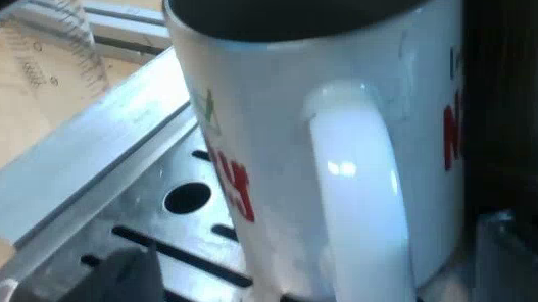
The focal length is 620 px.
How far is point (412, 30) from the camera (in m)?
0.142
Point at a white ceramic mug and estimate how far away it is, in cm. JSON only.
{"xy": [284, 72], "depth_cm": 14.0}
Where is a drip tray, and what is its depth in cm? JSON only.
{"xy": [161, 198], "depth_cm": 25.0}
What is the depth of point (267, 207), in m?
0.172
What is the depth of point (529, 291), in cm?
9.7
